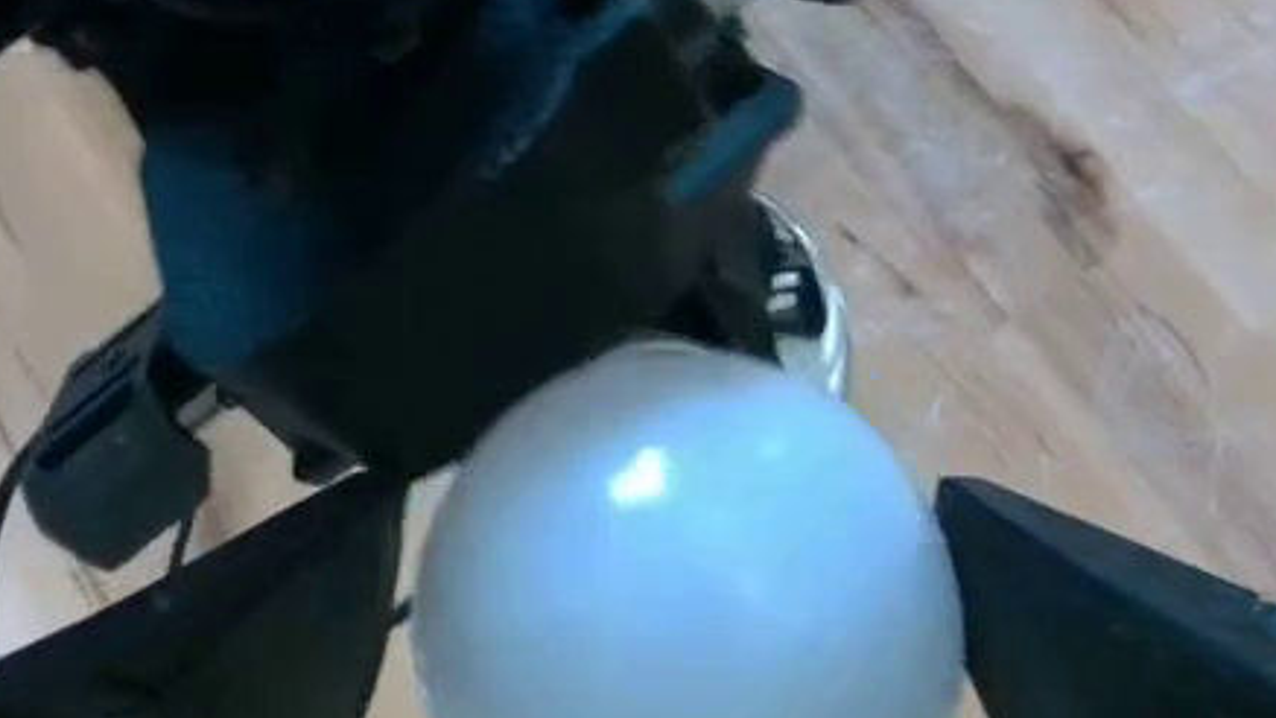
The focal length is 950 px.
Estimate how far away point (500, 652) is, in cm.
8.9
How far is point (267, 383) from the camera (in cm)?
9.1
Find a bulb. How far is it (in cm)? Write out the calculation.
Pixel: (690, 655)
Opposite edges: (419, 605), (956, 605)
Size in the image = 956 - 419 = 537 px
True size ~ 5.3 cm
Depth = focal length * true size / size in the image = 950 * 5.3 / 537 = 9.4 cm
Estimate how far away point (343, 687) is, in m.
0.090
